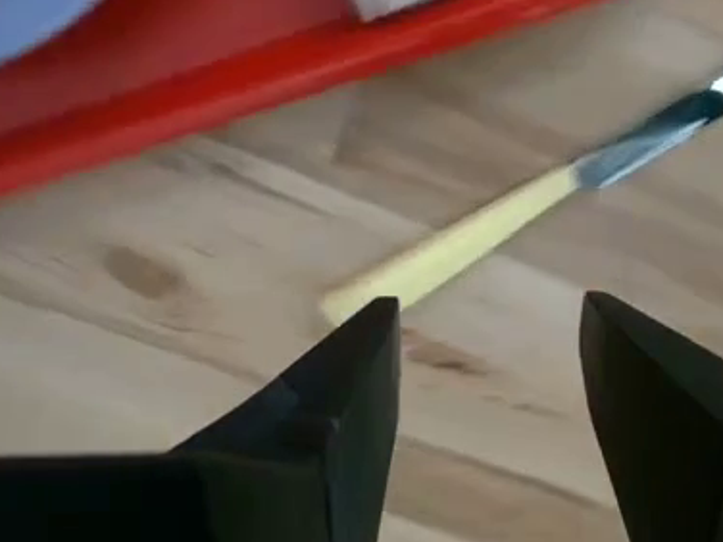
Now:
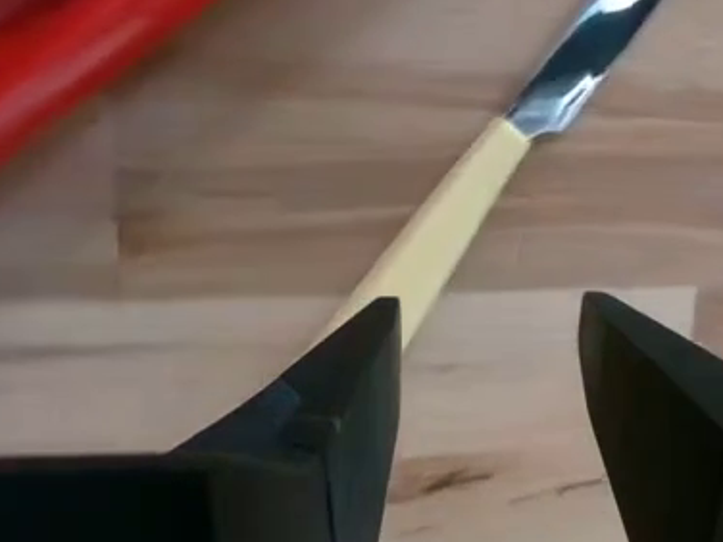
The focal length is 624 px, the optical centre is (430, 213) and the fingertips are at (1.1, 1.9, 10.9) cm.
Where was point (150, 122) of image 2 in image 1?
[376, 98]
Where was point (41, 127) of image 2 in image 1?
[326, 87]
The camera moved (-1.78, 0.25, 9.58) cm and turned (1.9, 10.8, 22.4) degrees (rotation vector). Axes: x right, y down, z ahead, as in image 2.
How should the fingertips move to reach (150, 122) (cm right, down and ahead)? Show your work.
In image 1: (376, 98)
Lens distortion: small
Corrected for the turn = (376, 98) rotated by (-1.9, -10.8, -22.4) degrees = (220, 168)
Shift in x = 220 - 150 = 70 px
Pixels from centre = 220 - 430 = -210 px
Depth = (focal length * move right - pixels from centre * move ahead) / shift = (624 * (-1.78) - (-210) * 9.58) / 70 = (-1110.72 - (-2011.8)) / 70 = 901.08 / 70 = 12.9 cm
Right of the camera = (x - centre x) * depth / focal length = (150 - 430) * 12.9 / 624 = -5.8 cm
Down from the camera = (y - centre y) * depth / focal length = (122 - 213) * 12.9 / 624 = -1.9 cm
Offset = (right, down, depth) - fingertips = (-5.8, -1.9, 12.9) - (1.1, 1.9, 10.9) = (-6.9, -3.8, 2.0) cm
Is that point where the fingertips would close? no
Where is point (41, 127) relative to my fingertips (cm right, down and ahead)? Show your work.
In image 1: (326, 87)
Lens distortion: small
Corrected for the turn = (326, 87) rotated by (-1.9, -10.8, -22.4) degrees = (164, 176)
Shift in x = 164 - 41 = 123 px
Pixels from centre = 164 - 430 = -266 px
Depth = (focal length * move right - pixels from centre * move ahead) / shift = (624 * (-1.78) - (-266) * 9.58) / 123 = (-1110.72 - (-2548.28)) / 123 = 1437.56 / 123 = 11.7 cm
Right of the camera = (x - centre x) * depth / focal length = (41 - 430) * 11.7 / 624 = -7.3 cm
Down from the camera = (y - centre y) * depth / focal length = (127 - 213) * 11.7 / 624 = -1.6 cm
Offset = (right, down, depth) - fingertips = (-7.3, -1.6, 11.7) - (1.1, 1.9, 10.9) = (-8.4, -3.5, 0.8) cm
Is that point where the fingertips would close? no
